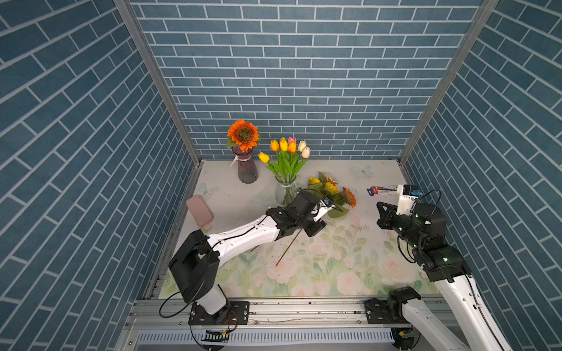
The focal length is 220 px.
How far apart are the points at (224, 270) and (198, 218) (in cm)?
27.6
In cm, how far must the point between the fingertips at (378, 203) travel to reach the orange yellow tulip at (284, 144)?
41.5
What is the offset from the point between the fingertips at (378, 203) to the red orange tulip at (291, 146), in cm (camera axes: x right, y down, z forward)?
-29.3, -21.1, 11.8
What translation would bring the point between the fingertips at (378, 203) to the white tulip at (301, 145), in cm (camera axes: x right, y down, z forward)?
-25.2, -21.7, 13.9
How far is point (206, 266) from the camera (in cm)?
41.9
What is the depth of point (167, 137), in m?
0.985
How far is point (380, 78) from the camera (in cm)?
91.4
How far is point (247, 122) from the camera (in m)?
0.754
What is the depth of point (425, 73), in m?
0.900
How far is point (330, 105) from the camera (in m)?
1.006
